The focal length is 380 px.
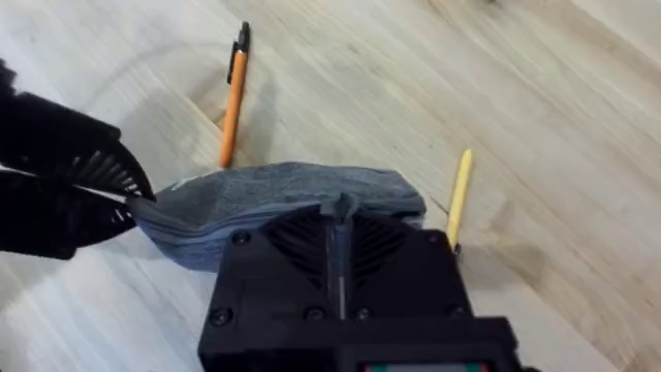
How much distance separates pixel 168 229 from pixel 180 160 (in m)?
0.13

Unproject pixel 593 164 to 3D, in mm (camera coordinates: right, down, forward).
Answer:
(223, -14, 326)

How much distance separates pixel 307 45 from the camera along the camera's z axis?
1.214ft

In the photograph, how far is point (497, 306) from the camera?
31.0 centimetres

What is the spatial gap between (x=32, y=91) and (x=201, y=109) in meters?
0.18

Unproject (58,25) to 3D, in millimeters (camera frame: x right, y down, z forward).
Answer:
(-293, -165, 399)

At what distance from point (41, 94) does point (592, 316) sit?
54.9 cm

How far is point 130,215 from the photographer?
25.8 centimetres

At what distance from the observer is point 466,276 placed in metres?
0.32

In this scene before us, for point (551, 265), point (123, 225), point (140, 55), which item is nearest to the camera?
point (123, 225)

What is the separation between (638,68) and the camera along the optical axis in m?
0.34

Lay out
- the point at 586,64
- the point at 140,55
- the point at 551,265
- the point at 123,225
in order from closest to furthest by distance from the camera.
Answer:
the point at 123,225, the point at 551,265, the point at 586,64, the point at 140,55

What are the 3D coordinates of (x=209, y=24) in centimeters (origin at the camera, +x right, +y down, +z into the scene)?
(-12.8, -15.9, 38.4)

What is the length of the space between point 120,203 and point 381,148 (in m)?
0.21

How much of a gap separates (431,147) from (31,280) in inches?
15.23

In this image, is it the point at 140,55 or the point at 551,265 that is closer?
the point at 551,265

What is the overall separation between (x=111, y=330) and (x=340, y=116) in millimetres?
280

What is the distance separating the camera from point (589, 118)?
1.095 feet

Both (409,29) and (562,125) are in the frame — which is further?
(409,29)

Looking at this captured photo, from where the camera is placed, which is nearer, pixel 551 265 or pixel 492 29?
pixel 551 265

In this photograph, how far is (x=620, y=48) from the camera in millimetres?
344

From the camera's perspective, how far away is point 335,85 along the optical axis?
36.0cm

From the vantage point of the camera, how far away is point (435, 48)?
1.177 feet
